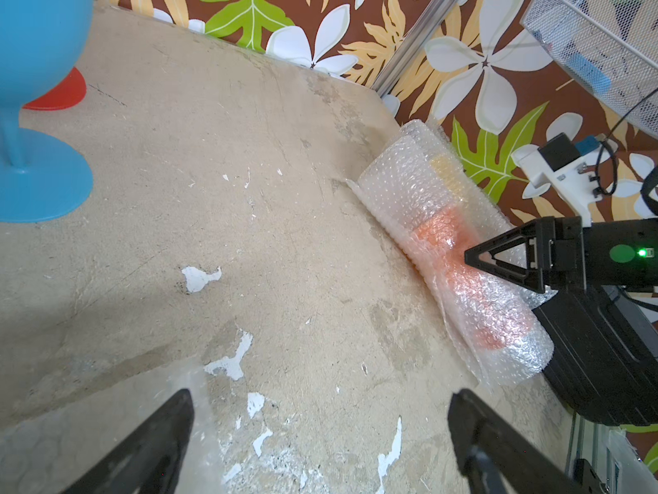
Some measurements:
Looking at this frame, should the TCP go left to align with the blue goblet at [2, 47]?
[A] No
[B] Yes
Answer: B
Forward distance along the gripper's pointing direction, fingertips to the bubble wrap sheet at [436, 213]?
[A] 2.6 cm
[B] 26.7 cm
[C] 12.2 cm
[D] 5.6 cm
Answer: B
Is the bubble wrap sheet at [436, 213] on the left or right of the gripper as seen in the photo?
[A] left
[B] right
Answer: B
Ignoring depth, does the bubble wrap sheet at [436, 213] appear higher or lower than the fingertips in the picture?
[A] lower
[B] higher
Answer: B
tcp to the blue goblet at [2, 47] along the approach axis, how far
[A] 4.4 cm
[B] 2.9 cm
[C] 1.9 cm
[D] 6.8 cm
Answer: D
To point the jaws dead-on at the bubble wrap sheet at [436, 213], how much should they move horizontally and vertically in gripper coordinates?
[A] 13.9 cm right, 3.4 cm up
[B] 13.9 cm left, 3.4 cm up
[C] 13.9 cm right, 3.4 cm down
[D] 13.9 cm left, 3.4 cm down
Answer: C
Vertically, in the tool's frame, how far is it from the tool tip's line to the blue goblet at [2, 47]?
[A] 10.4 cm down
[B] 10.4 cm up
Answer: B
